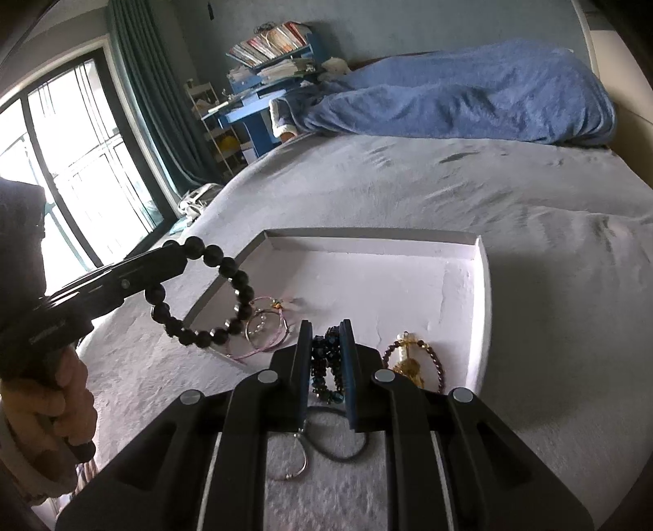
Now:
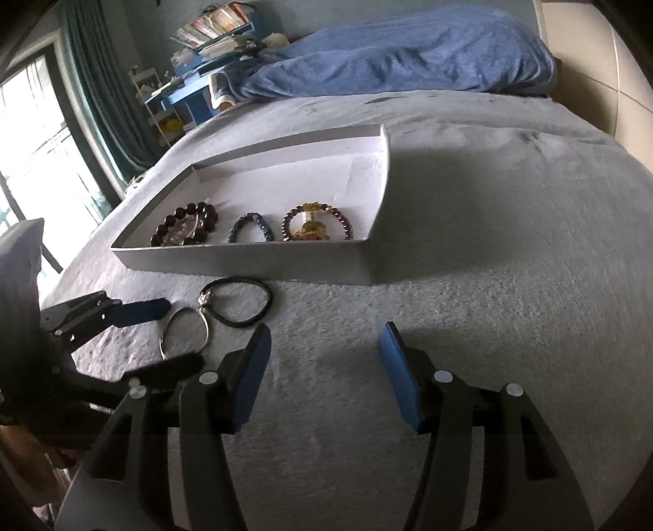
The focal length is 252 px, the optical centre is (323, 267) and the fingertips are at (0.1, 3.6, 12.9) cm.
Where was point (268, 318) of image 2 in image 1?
[363, 457]
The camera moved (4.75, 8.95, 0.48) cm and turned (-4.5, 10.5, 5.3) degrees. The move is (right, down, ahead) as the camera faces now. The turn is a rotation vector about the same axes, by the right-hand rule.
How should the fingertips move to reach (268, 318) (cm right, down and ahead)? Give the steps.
Same point in image 1: (363, 457)
Lens distortion: too large to triangulate
Estimated depth ≈ 14.8 cm
Right of the camera = (x − centre x) × depth / focal length = (268 − 323) × 14.8 / 252 = -3.2 cm
Down from the camera = (y − centre y) × depth / focal length = (318 − 267) × 14.8 / 252 = 3.0 cm
Offset = (right, down, depth) − fingertips = (-3.2, 3.0, 14.8) − (0.1, 3.6, 12.9) = (-3.3, -0.6, 1.9) cm
Between the fingers? no
